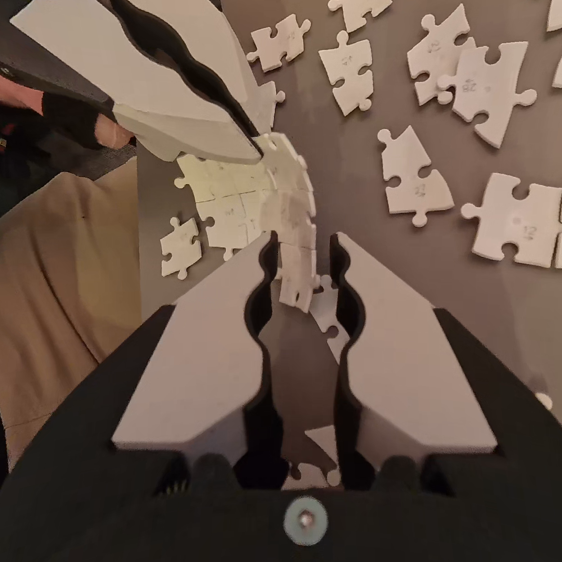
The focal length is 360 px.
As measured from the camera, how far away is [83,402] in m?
0.072

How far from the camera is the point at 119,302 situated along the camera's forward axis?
1.104ft

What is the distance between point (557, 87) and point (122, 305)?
336mm

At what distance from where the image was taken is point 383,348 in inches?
3.20

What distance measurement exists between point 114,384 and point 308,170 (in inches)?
5.33

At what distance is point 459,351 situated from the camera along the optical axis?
0.262 ft

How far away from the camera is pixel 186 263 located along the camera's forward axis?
0.695ft

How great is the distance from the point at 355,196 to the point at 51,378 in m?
0.297

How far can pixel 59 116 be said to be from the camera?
0.158m

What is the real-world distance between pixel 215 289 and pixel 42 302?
300mm

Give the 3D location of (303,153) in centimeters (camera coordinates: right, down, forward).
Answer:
(1.2, -6.5, 18.1)

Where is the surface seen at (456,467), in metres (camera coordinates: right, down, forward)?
(0.029, 0.031, 0.059)

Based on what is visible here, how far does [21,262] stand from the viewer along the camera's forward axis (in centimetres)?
34.4

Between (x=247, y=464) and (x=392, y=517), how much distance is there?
134 mm

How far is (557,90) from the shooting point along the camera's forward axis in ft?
0.407

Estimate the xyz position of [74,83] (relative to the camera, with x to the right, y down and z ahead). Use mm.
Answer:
(-71, -69, 130)

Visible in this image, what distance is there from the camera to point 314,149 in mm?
178
